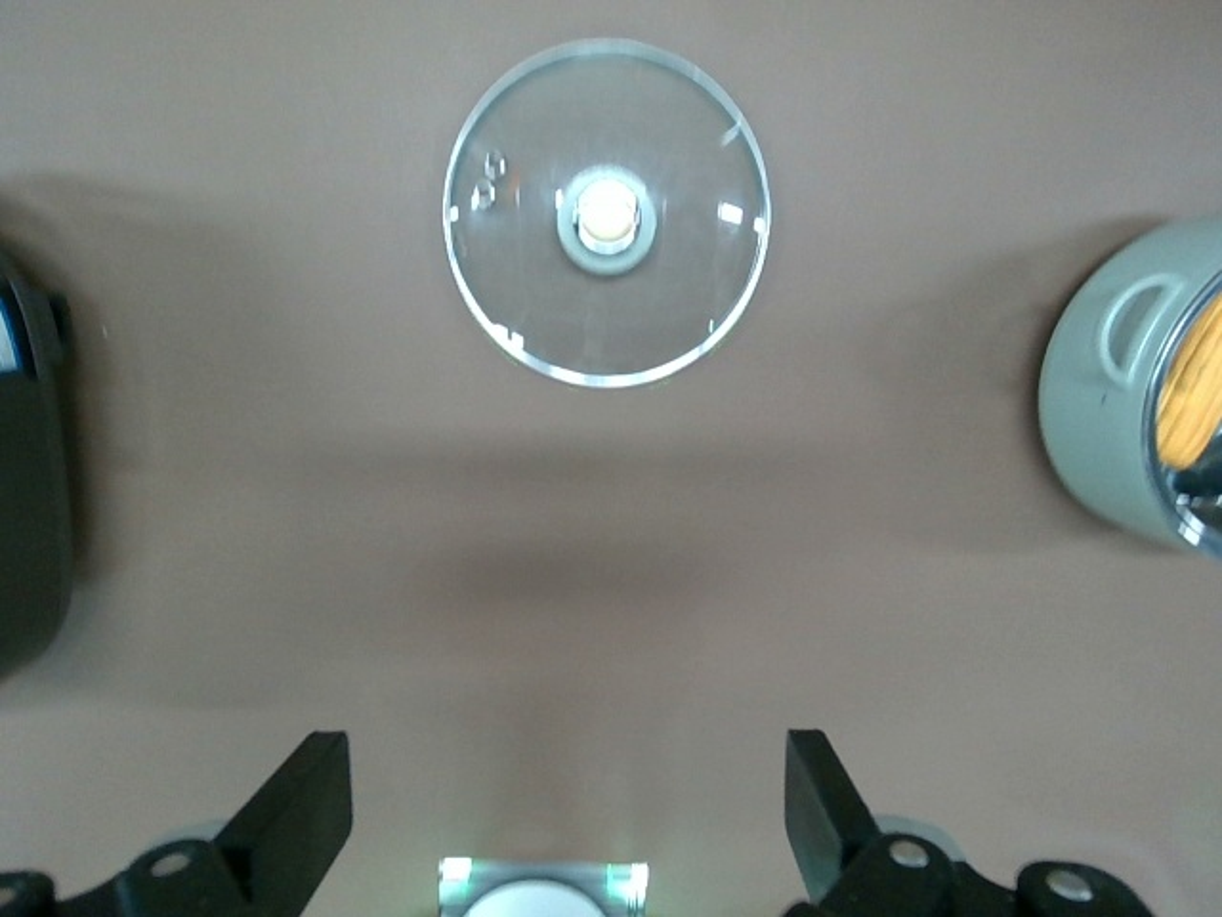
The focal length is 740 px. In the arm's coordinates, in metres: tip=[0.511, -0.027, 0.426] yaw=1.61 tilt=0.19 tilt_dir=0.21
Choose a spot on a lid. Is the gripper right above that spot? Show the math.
Lid: pixel (606, 214)
Spot straight below the gripper: (583, 398)
Error right in the image ≈ 0.020 m
Error up in the image ≈ 0.133 m
Image right, in the arm's axes = (cos(yaw), sin(yaw)) = (cos(1.61), sin(1.61)) = (-0.039, 0.999)
Image up, in the arm's axes = (-sin(yaw), cos(yaw)) = (-0.999, -0.039)
Move = error right × image right + error up × image up = 0.020 × (-0.039, 0.999) + 0.133 × (-0.999, -0.039) = (-0.134, 0.015) m
Goal = tip + move = (0.511, -0.027) + (-0.134, 0.015) = (0.377, -0.012) m
Length of the move = √((-0.134)² + 0.015²) = 0.135 m
Lined up (within 0.02 m)? 0.135 ≥ 0.02, so no
